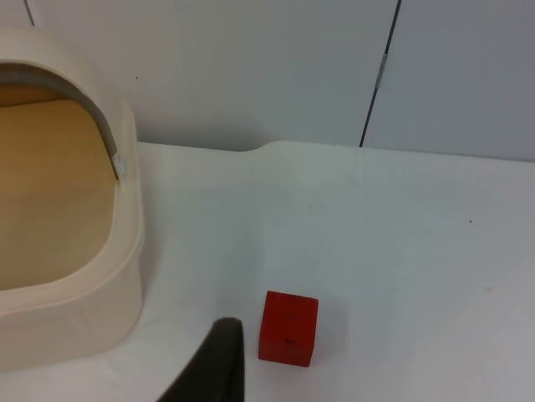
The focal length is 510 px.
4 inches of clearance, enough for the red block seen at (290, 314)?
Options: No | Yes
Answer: Yes
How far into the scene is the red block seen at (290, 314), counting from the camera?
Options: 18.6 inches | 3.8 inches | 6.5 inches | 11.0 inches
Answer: 18.6 inches
